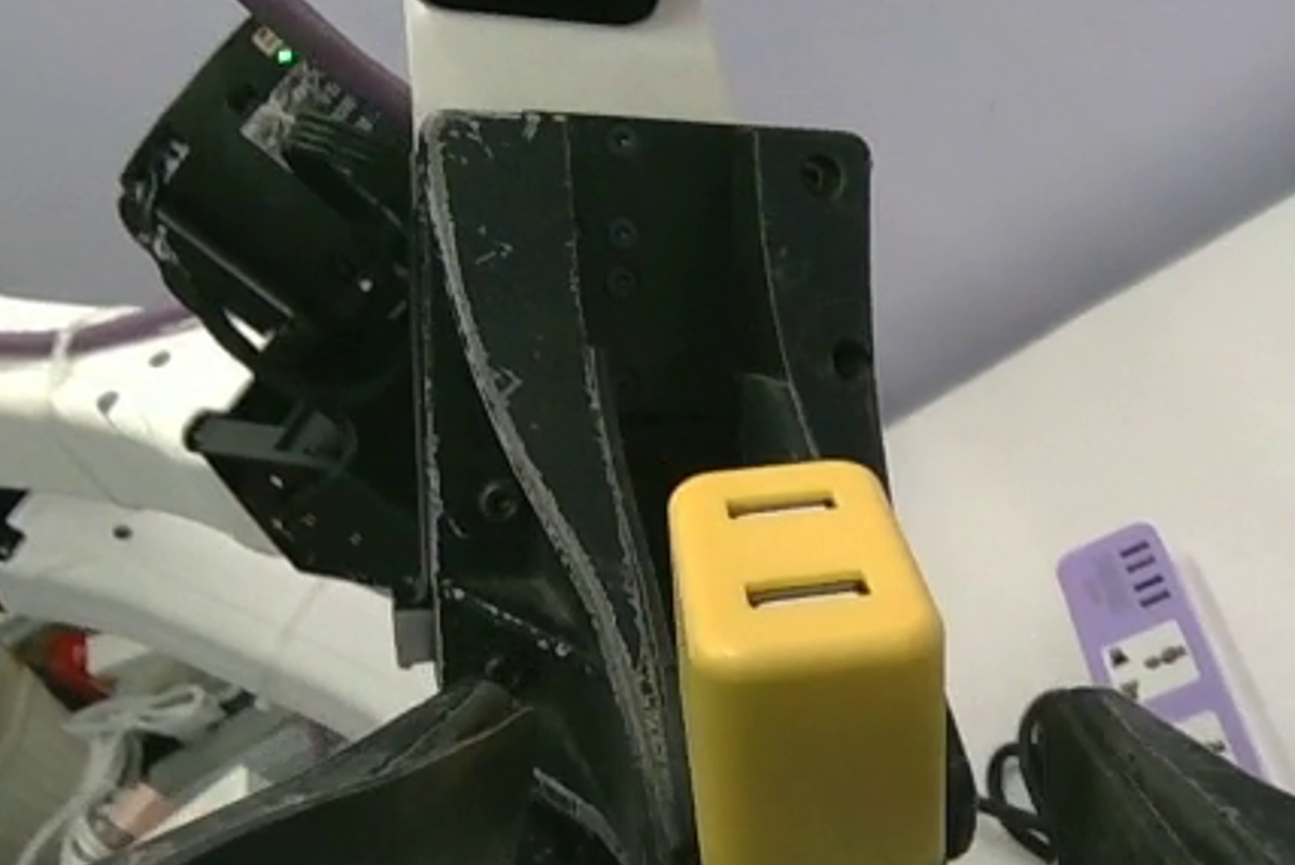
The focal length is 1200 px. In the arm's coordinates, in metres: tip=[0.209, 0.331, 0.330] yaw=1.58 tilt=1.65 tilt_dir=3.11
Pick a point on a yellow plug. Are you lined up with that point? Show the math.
Yellow plug: pixel (808, 623)
Where the gripper would land if it went straight down: (785, 701)
Error right in the image ≈ 0.018 m
Error up in the image ≈ -0.015 m, ignoring height (the point only appears above the landing spot because of the viewpoint)
Image right, in the arm's axes = (cos(yaw), sin(yaw)) = (cos(1.58), sin(1.58)) = (-0.009, 1.000)
Image up, in the arm's axes = (-sin(yaw), cos(yaw)) = (-1.000, -0.009)
Move = error right * image right + error up * image up = 0.018 * (-0.009, 1.000) + (-0.015) * (-1.000, -0.009) = (0.015, 0.018) m
Goal = tip + move = (0.209, 0.331) + (0.015, 0.018) = (0.224, 0.349) m
Length of the move = sqrt(0.015^2 + 0.018^2) = 0.023 m
Lined up (within 0.02 m)? 0.023 >= 0.02, so no
